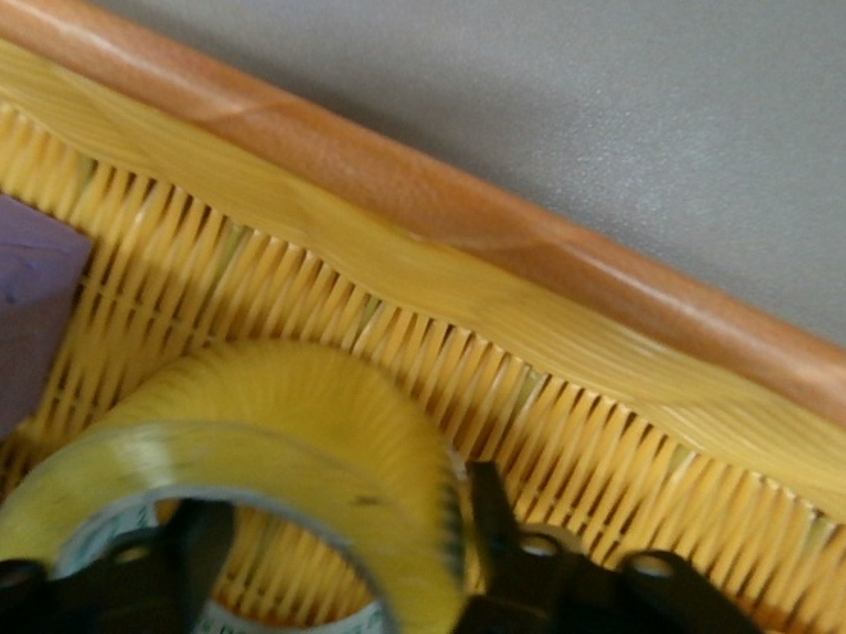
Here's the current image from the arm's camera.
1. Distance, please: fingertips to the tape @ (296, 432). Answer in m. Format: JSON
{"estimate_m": 0.063}
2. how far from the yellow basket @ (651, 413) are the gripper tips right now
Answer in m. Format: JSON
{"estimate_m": 0.082}
